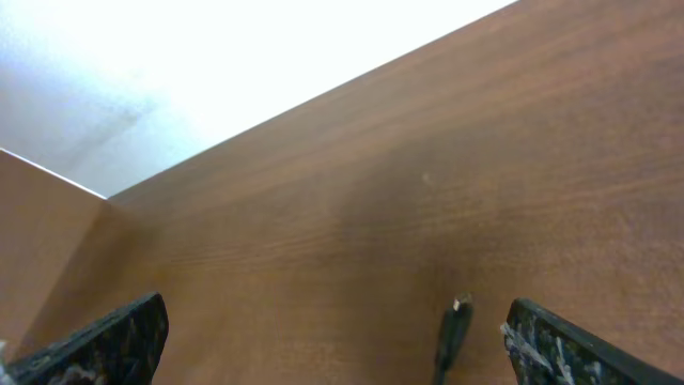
Measured from the camera, the surface at (x=558, y=141) is 24.8 cm away.
The surface at (x=312, y=40) appears at a camera distance of 42.9 cm.
The surface at (x=289, y=360) appears at a camera distance of 29.0 cm.
Seen from the camera, the surface at (x=555, y=149) lies at a depth of 24.7 cm.
